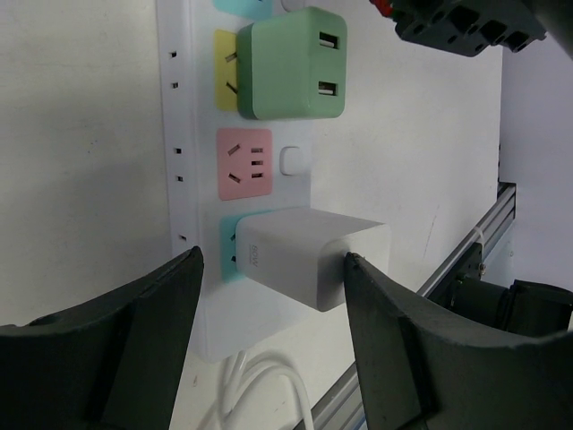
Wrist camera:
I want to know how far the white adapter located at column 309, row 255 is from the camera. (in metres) 0.138
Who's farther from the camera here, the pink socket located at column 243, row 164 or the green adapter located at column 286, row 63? pink socket
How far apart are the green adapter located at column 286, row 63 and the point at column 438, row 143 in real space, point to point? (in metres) 0.299
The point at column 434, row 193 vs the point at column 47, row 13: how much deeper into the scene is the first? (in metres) 0.267
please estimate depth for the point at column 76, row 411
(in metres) 0.065
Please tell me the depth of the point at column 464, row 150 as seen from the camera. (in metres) 0.439
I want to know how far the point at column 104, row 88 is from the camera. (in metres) 0.149
